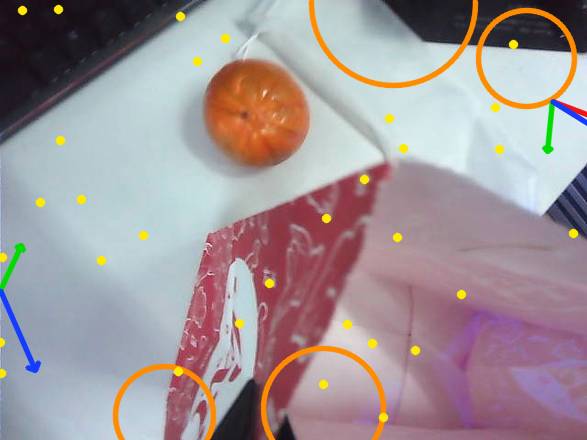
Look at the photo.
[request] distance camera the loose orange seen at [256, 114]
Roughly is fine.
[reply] 282 mm.
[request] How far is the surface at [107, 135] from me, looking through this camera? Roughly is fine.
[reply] 321 mm.
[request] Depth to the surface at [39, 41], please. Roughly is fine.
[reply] 280 mm.
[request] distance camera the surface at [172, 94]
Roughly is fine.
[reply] 335 mm.
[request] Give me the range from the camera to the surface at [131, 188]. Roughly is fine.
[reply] 322 mm.
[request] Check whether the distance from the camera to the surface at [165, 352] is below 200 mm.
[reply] No.
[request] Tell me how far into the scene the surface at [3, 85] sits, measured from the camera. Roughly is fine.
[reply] 275 mm.
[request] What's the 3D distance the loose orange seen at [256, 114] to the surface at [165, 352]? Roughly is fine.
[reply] 190 mm.
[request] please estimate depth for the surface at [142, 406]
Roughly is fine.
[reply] 311 mm.
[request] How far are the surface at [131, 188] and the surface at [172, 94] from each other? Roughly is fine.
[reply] 82 mm.
